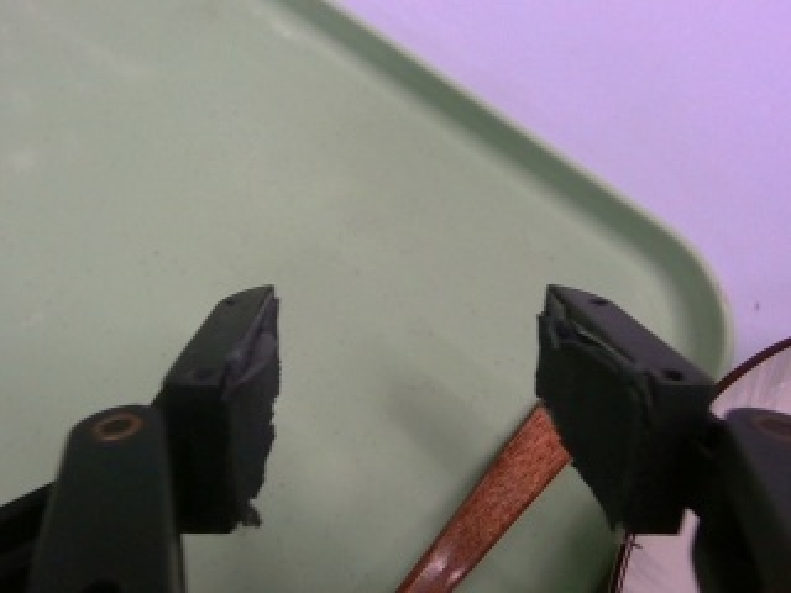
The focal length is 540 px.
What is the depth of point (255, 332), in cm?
8.3
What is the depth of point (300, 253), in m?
0.163
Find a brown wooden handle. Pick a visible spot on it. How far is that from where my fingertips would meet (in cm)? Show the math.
Where the fingertips would meet: at (407, 327), depth: about 11.2 cm
Brown wooden handle: at (530, 460), depth: about 13.6 cm
Ahead = object depth - fingertip depth = 13.6 - 11.2 = 2.4 cm
Right of the fingertips: about 3.3 cm
Down from the fingertips: about 3.5 cm
Total distance = sqrt(ahead^2 + right^2 + down^2) = sqrt(2.4^2 + 3.3^2 + 3.5^2) = 5.4 cm
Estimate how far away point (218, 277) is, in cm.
15.9
